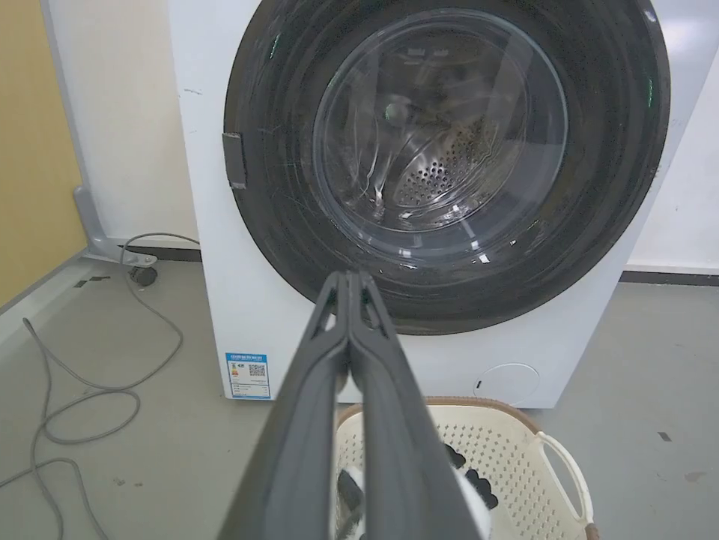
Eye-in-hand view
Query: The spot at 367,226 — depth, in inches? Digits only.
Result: 20.6
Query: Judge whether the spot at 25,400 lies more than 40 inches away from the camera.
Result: no
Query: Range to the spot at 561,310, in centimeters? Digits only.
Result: 55.8
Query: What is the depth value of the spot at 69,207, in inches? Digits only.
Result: 35.6
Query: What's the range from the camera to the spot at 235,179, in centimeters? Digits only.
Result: 41.2
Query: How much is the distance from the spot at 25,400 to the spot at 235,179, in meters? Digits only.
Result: 0.640
